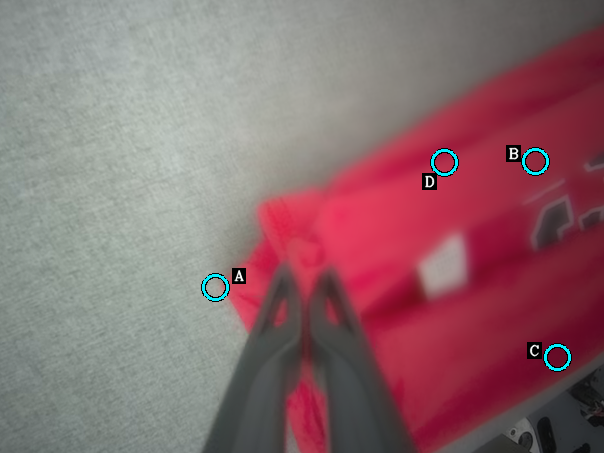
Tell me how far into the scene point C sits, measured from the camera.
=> Roughly 7.1 inches
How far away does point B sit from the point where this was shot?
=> Roughly 6.1 inches
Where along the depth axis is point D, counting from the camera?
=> Roughly 5.7 inches
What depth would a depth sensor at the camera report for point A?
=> Roughly 5.7 inches
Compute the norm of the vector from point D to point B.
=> Roughly 1.6 inches
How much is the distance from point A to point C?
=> Roughly 6.0 inches
